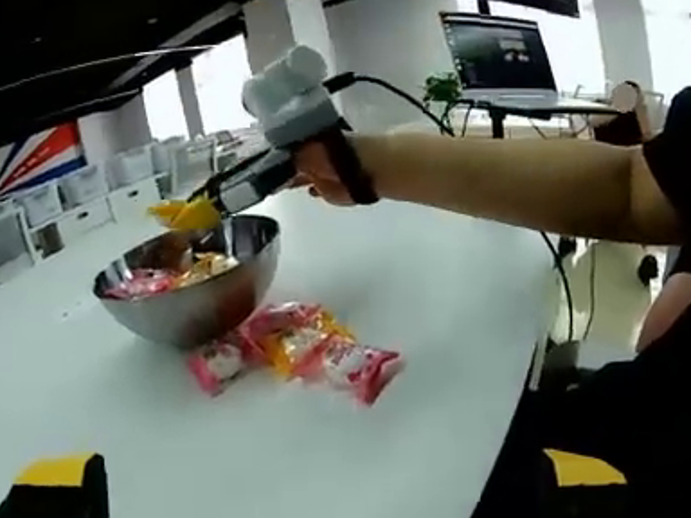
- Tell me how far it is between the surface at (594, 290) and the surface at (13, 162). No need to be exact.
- 367 inches
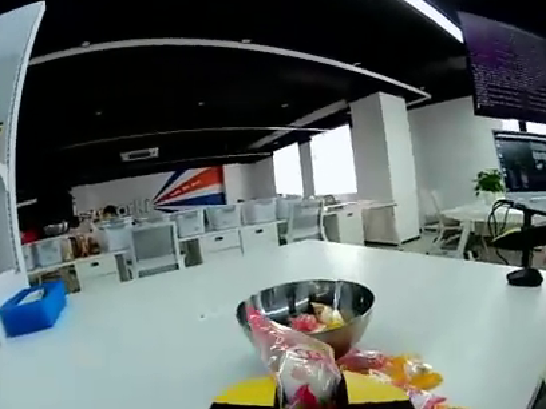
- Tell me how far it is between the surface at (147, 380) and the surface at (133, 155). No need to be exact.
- 248 inches
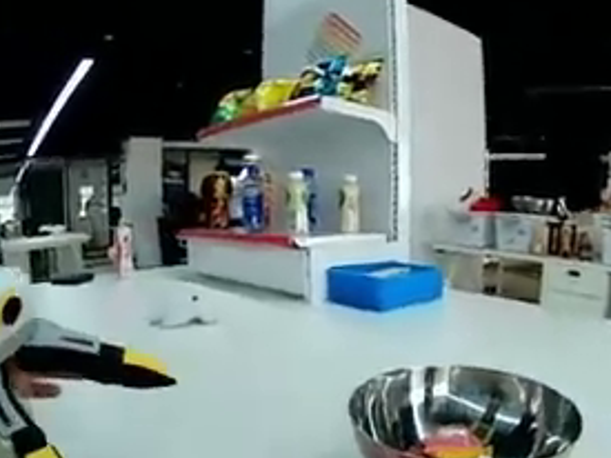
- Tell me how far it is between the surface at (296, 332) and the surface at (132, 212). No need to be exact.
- 278 inches
